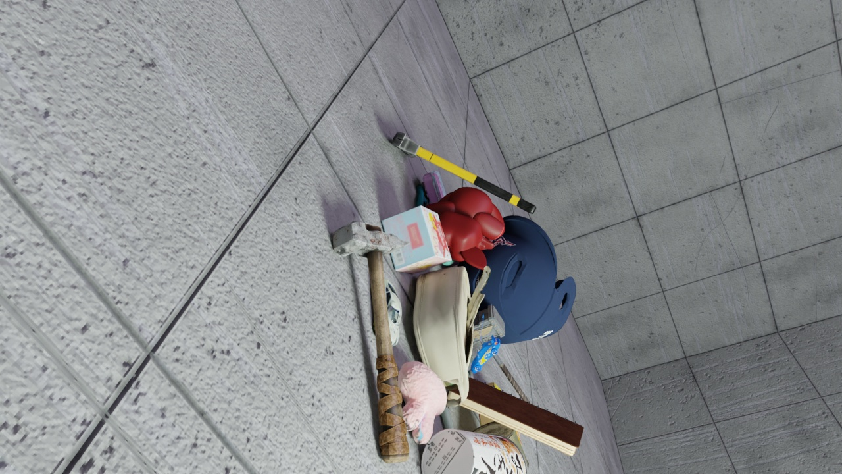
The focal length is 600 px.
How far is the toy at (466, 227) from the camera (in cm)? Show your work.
Edge pixels: (451, 192), (485, 266)
Real size across the view ≈ 15.8 cm
Apparent size = √((485 − 451)² + (266 − 192)²) = 81 px
Depth = focal length × real size / apparent size = 600 × 15.8 / 81 = 117.0 cm
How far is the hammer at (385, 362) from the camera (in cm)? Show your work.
Edge pixels: (353, 221), (407, 460)
Real size across the view ≈ 32.4 cm
Apparent size = √((407 − 353)² + (460 − 221)²) = 245 px
Depth = focal length × real size / apparent size = 600 × 32.4 / 245 = 79.3 cm
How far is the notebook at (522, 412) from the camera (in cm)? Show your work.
Edge pixels: (467, 393), (580, 442)
Real size across the view ≈ 21.5 cm
Apparent size = √((580 − 467)² + (442 − 393)²) = 123 px
Depth = focal length × real size / apparent size = 600 × 21.5 / 123 = 104.9 cm
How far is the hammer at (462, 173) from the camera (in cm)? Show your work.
Edge pixels: (393, 137), (533, 213)
Real size across the view ≈ 32.0 cm
Apparent size = √((533 − 393)² + (213 − 137)²) = 159 px
Depth = focal length × real size / apparent size = 600 × 32.0 / 159 = 120.8 cm
